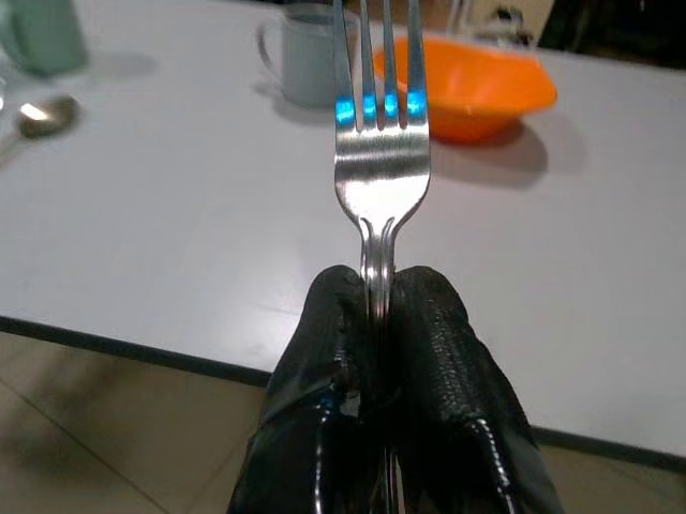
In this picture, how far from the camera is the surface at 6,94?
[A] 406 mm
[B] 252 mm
A
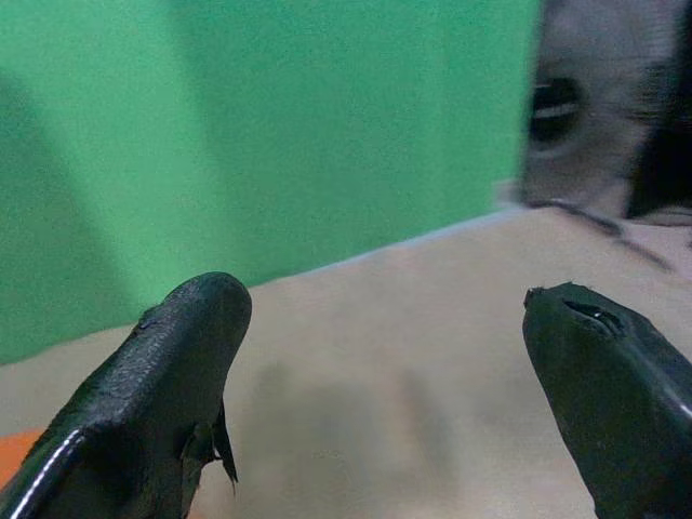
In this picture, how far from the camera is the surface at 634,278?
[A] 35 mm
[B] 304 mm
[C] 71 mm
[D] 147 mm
B
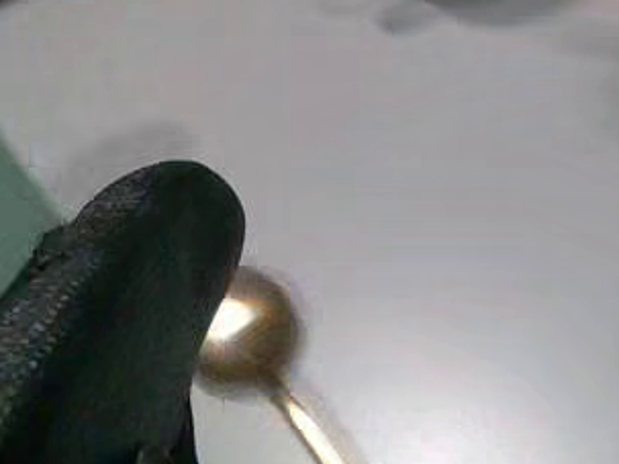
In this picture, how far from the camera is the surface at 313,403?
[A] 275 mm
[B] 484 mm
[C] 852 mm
A
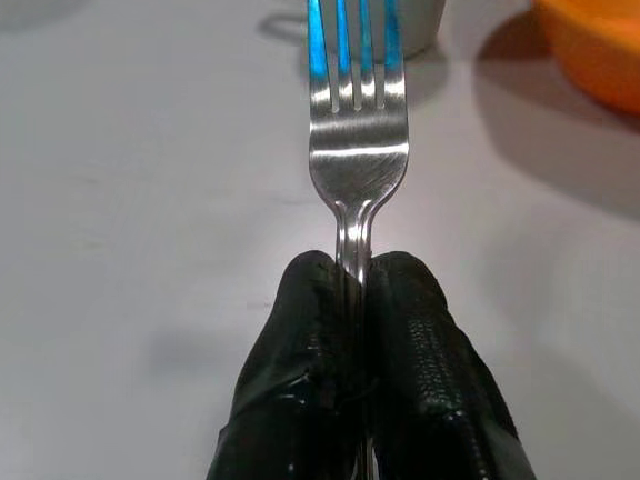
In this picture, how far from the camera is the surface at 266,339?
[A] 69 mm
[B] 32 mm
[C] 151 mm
A
